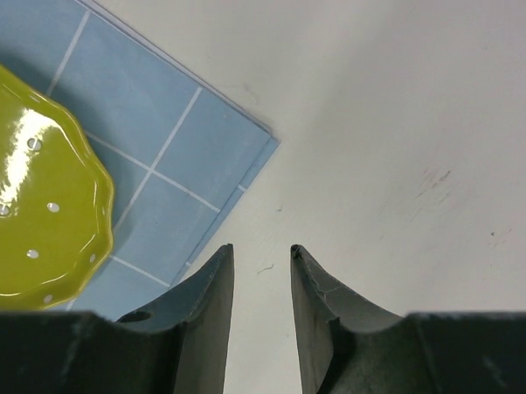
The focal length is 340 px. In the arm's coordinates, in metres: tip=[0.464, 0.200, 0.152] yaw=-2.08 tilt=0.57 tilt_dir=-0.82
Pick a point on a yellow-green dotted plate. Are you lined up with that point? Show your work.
Yellow-green dotted plate: at (50, 188)
Spot straight below the gripper: (230, 174)
Gap right in the picture ≈ -0.131 m
Gap up in the picture ≈ -0.001 m
Picture right, in the arm's axes = (cos(yaw), sin(yaw)) = (cos(-2.08), sin(-2.08)) = (-0.487, -0.873)
Picture up, in the arm's axes = (-sin(yaw), cos(yaw)) = (0.873, -0.487)
Move = gap right · picture right + gap up · picture up = -0.131 · (-0.487, -0.873) + (-0.001) · (0.873, -0.487) = (0.063, 0.115) m
Target = tip + move = (0.464, 0.200) + (0.063, 0.115) = (0.527, 0.315) m
Length of the move = √(0.063² + 0.115²) = 0.131 m
Lined up (within 0.02 m)? 0.131 ≥ 0.02, so no
